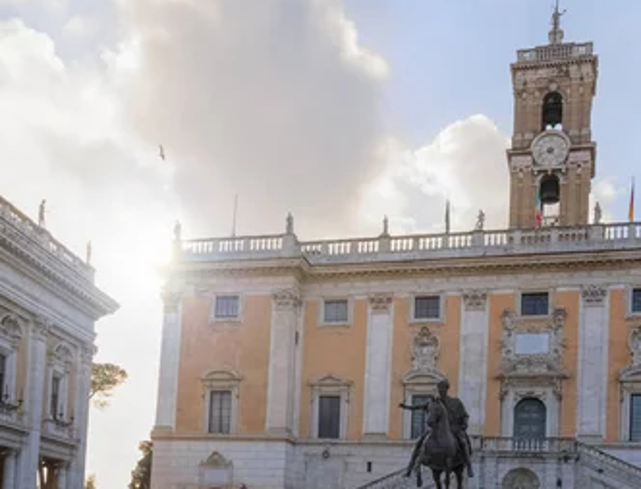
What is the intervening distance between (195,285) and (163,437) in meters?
7.07

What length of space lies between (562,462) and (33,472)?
64.7ft

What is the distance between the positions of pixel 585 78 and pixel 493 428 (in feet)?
59.1

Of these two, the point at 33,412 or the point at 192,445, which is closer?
the point at 33,412

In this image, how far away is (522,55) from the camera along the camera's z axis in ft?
200

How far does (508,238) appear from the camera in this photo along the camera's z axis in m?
53.8

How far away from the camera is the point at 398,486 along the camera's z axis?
48.4m

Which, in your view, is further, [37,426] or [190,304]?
[190,304]

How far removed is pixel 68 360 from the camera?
1959 inches

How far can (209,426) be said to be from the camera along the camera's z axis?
5538cm

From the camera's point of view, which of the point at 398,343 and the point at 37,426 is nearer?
the point at 37,426

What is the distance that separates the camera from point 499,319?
5280 centimetres

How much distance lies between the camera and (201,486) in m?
54.3

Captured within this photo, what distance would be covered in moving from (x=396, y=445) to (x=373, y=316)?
5.93 metres

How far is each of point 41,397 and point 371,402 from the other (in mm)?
14880

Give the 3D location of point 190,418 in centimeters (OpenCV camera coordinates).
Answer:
(-586, 782, 5580)

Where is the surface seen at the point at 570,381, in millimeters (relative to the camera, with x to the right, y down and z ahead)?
(10361, 5680, 51031)

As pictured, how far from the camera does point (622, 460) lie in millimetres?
47545

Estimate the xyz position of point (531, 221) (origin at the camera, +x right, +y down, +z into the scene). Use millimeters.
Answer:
(10006, -1095, 58290)

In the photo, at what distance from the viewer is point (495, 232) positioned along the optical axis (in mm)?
54031

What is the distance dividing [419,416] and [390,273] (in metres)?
6.47
